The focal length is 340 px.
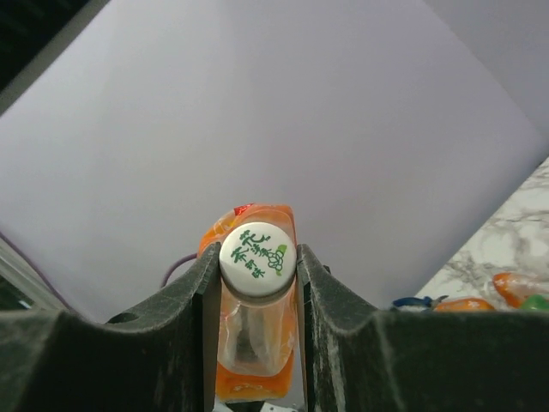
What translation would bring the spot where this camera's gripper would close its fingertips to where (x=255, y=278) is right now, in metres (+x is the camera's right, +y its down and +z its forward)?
(-0.002, 0.006, -0.026)

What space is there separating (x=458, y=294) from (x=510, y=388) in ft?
2.396

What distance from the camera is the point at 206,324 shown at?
0.068 meters

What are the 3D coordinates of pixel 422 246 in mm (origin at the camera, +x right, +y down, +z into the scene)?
(344, 91, 793)

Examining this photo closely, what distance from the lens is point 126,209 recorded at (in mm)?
723

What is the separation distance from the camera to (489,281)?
2.036 ft

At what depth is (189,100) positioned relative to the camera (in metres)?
0.712

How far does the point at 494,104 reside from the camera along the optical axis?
775 millimetres

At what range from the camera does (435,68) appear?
2.473 feet

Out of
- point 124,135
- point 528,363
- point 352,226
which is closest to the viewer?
point 528,363

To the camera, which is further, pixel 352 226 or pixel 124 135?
pixel 352 226

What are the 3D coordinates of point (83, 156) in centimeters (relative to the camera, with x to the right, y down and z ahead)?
(-40.9, -11.0, 70.4)

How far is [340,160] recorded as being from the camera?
0.755 meters

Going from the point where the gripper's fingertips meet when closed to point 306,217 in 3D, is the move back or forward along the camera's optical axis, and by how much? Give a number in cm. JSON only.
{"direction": "forward", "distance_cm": 61.2}

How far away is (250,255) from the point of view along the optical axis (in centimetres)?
13.3

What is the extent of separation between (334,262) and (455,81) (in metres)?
0.498

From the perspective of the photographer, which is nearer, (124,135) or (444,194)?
(124,135)

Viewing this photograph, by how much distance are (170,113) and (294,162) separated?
28.6cm

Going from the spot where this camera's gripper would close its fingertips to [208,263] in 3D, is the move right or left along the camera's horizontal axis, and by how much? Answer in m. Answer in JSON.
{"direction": "left", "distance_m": 0.019}

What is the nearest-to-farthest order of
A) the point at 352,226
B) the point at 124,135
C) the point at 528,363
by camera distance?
the point at 528,363 → the point at 124,135 → the point at 352,226

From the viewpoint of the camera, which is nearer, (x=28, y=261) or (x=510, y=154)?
(x=28, y=261)

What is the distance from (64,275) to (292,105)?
61.9 cm

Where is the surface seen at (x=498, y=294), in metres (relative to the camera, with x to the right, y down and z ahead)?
(0.365, 0.142, 0.547)

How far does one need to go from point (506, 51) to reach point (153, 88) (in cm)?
74.1

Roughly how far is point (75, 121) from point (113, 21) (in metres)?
0.219

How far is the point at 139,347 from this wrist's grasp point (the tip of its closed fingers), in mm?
111

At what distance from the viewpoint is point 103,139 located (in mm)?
704
